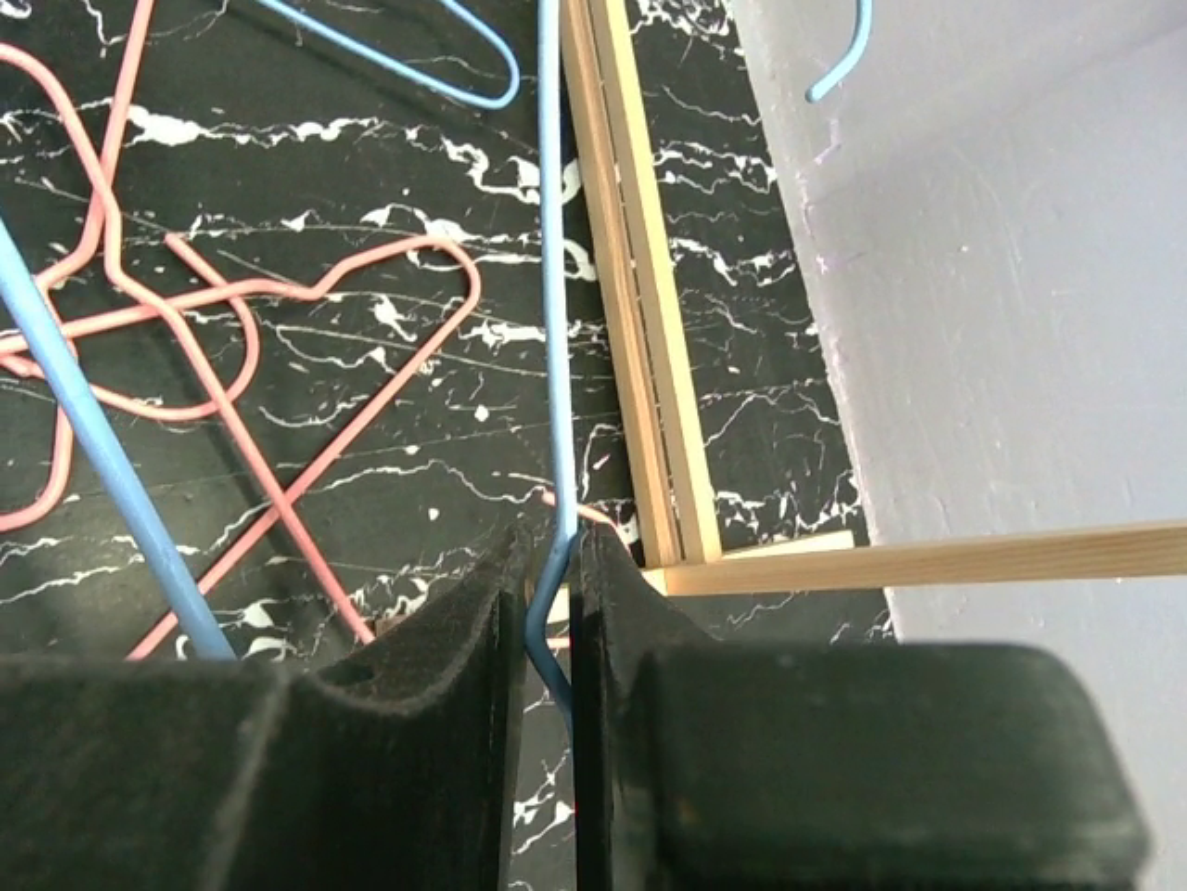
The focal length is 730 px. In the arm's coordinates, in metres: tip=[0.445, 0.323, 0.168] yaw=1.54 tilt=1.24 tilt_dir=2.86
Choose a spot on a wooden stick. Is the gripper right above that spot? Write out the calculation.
Wooden stick: at (596, 153)
Where the gripper would land: (332, 588)
Offset right in the picture ≈ 0.101 m
Offset up in the picture ≈ 0.212 m
Picture right, in the arm's axes = (cos(yaw), sin(yaw)) = (cos(1.54), sin(1.54)) = (0.031, 1.000)
Picture up, in the arm's axes = (-sin(yaw), cos(yaw)) = (-1.000, 0.031)
Move = offset right × picture right + offset up × picture up = 0.101 × (0.031, 1.000) + 0.212 × (-1.000, 0.031) = (-0.209, 0.108) m
New position = tip + move = (0.445, 0.323) + (-0.209, 0.108) = (0.236, 0.431) m
Distance to move = √((-0.209)² + 0.108²) = 0.235 m
Lined up (within 0.02 m)? 0.235 ≥ 0.02, so no
